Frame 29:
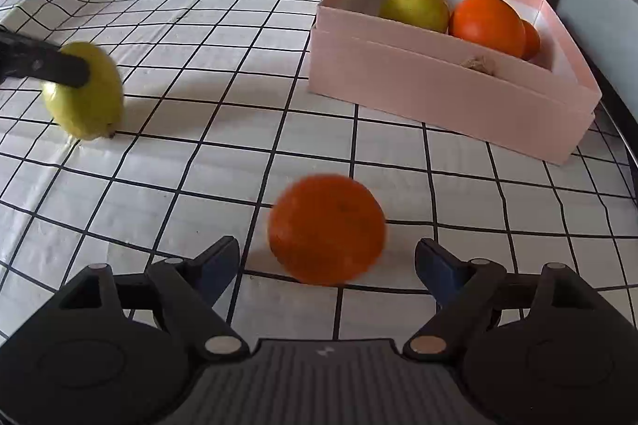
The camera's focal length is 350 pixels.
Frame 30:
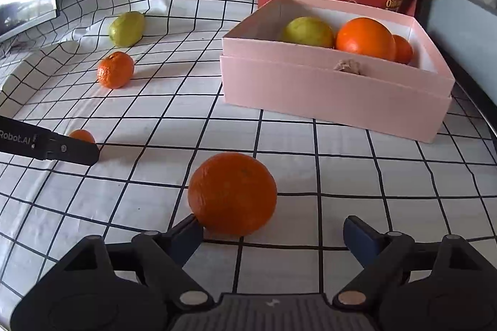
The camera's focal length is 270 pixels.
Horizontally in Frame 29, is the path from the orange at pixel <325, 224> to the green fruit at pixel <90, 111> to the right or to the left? left
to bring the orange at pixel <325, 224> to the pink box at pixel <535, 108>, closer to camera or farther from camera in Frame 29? farther
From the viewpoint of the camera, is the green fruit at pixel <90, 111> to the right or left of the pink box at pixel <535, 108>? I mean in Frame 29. left
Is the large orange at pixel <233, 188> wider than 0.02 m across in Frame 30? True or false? true
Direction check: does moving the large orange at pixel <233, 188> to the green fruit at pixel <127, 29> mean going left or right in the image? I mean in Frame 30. left
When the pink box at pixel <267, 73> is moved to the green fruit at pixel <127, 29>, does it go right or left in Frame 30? left
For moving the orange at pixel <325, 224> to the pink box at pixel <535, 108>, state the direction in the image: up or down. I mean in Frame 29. up
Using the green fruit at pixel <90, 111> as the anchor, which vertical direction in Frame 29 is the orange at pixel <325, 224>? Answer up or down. down
